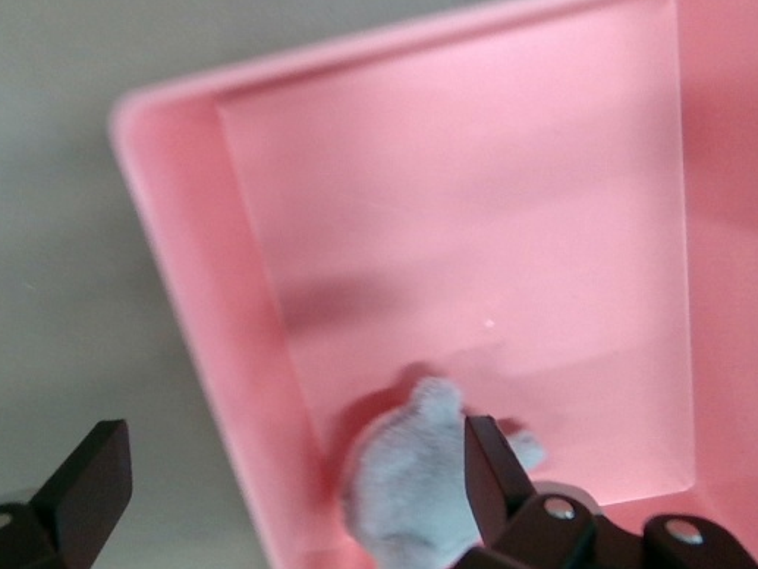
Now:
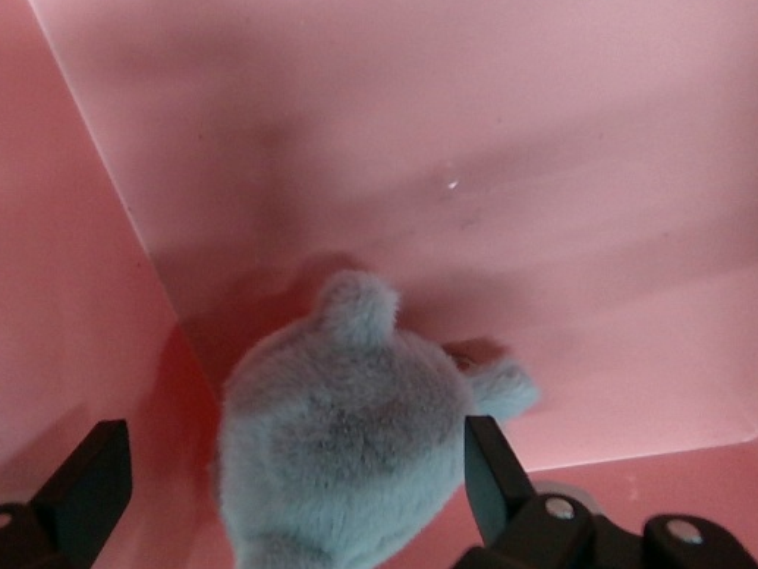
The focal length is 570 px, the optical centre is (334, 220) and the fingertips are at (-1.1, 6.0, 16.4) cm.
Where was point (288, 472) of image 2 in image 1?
[408, 498]
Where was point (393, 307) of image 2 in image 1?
[459, 399]
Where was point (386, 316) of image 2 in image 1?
[456, 404]
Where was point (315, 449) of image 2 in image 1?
[423, 483]
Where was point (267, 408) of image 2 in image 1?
[391, 460]
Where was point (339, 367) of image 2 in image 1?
[432, 435]
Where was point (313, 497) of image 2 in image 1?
[424, 512]
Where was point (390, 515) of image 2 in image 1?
[465, 523]
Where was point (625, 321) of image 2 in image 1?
[596, 407]
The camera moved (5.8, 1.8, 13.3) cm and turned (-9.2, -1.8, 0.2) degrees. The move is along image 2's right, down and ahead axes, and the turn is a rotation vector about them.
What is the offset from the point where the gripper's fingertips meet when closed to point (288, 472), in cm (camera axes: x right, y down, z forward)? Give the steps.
In image 1: (408, 498)
Lens distortion: small
With the camera's turn undone = (408, 498) rotated by (9.2, 1.8, -0.2) degrees = (422, 393)
Parallax in x = 422 - 288 = 134 px
Pixels from centre = 422 - 334 = 88 px
Depth = (focal length · move right - pixels from centre · move ahead) / parallax = (570 · 5.8 - 88 · 13.3) / 134 = (3306 - 1170.4) / 134 = 2135.6 / 134 = 15.9 cm
Right of the camera = (x - centre x) · depth / focal length = (288 - 334) · 15.9 / 570 = -1.3 cm
Down from the camera = (y - centre y) · depth / focal length = (472 - 220) · 15.9 / 570 = 7.0 cm
Offset = (right, down, depth) - fingertips = (-1.3, 7.0, 15.9) - (-1.1, 6.0, 16.4) = (-0.2, 1.0, -0.5) cm
Between the fingers? maybe
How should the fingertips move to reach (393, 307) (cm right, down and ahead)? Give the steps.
In image 1: (459, 399)
Lens distortion: small
With the camera's turn undone = (459, 399) rotated by (9.2, 1.8, -0.2) degrees = (474, 303)
Parallax in x = 474 - 393 = 81 px
Pixels from centre = 474 - 334 = 140 px
Depth = (focal length · move right - pixels from centre · move ahead) / parallax = (570 · 5.8 - 140 · 13.3) / 81 = (3306 - 1862) / 81 = 1444 / 81 = 17.8 cm
Right of the camera = (x - centre x) · depth / focal length = (393 - 334) · 17.8 / 570 = 1.8 cm
Down from the camera = (y - centre y) · depth / focal length = (307 - 220) · 17.8 / 570 = 2.7 cm
Offset = (right, down, depth) - fingertips = (1.8, 2.7, 17.8) - (-1.1, 6.0, 16.4) = (2.9, -3.3, 1.4) cm
Between the fingers? no
